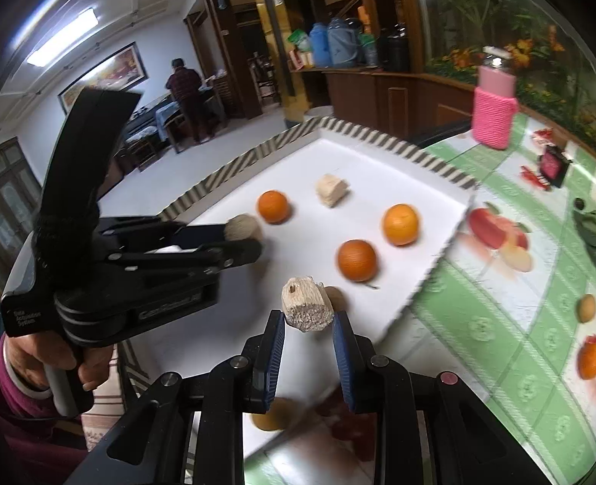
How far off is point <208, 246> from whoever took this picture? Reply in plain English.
Depth: 14.0 cm.
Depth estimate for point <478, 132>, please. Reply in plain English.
The depth is 28.5 cm.
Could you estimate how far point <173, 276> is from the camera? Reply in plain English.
That's 9.6 cm.
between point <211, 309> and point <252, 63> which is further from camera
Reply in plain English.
It would be point <252, 63>.
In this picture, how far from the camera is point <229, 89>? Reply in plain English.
About 302.2 cm.
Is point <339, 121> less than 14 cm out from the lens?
No.
